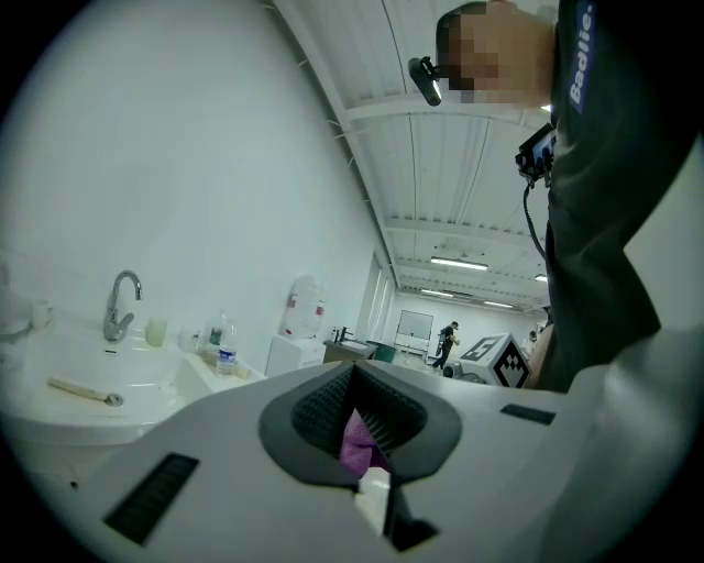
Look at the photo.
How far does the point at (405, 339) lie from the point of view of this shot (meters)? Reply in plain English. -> The camera sees the point at (405, 339) at a depth of 4.888 m.
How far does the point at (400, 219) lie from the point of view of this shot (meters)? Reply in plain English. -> The camera sees the point at (400, 219) at a depth of 2.866 m.
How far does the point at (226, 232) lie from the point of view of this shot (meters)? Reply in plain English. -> The camera sees the point at (226, 232) at a depth of 0.725 m.
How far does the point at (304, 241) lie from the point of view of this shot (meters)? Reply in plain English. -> The camera sees the point at (304, 241) at a depth of 1.331 m.
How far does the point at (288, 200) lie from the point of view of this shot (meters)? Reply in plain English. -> The camera sees the point at (288, 200) at a depth of 1.089 m.
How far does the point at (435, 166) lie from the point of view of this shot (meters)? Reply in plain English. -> The camera sees the point at (435, 166) at a depth of 1.654 m.
